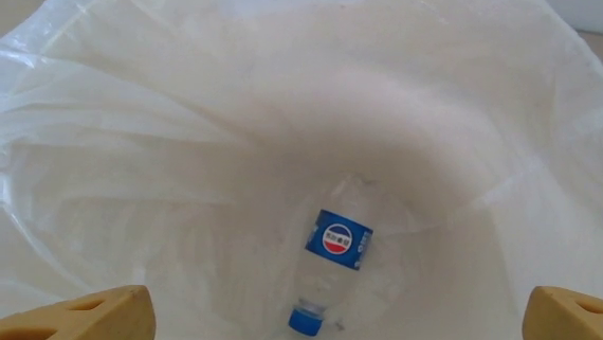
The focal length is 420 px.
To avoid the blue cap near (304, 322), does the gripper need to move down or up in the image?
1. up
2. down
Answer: 1. up
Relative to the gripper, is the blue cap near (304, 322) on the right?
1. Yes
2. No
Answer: 2. No
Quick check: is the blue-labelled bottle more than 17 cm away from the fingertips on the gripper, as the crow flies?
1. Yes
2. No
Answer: 1. Yes
